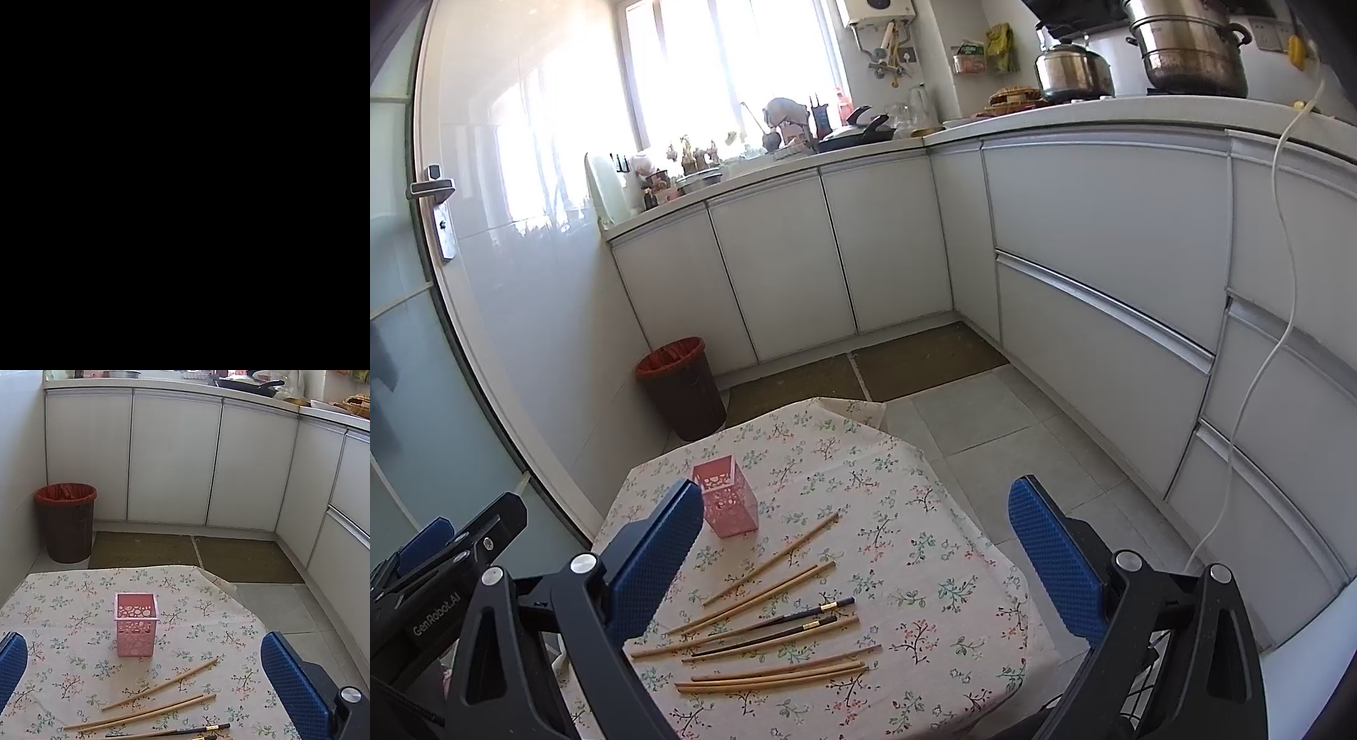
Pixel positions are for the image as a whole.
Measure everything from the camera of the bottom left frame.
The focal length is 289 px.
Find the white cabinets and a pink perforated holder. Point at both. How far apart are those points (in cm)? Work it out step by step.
White cabinets: at (172, 460), depth ≈ 128.4 cm
Pink perforated holder: at (135, 631), depth ≈ 49.4 cm
Offset in the image plane ≈ 58.9 cm
Depth offset = 128.4 − 49.4 = 79.0 cm
Total distance = √(offset in the image plane² + depth offset²) = √(58.9² + 79.0²) = 98.5 cm
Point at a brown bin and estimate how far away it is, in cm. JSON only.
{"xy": [65, 523], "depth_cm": 113.6}
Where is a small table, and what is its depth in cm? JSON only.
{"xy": [52, 595], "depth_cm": 66.2}
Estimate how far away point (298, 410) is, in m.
1.11
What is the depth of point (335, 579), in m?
0.94
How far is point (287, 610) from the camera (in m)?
1.05
